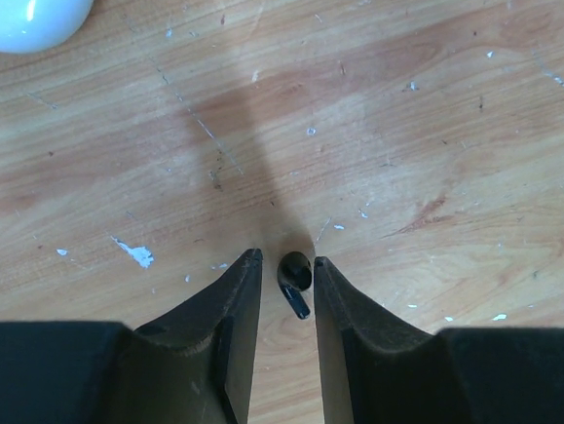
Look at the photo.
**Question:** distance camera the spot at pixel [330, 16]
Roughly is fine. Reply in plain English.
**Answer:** Estimated at 12 cm.

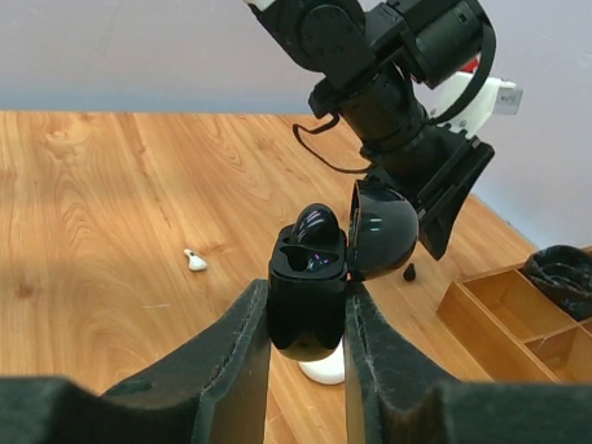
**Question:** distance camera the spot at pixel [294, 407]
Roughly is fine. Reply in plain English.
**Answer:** Estimated at 38 cm.

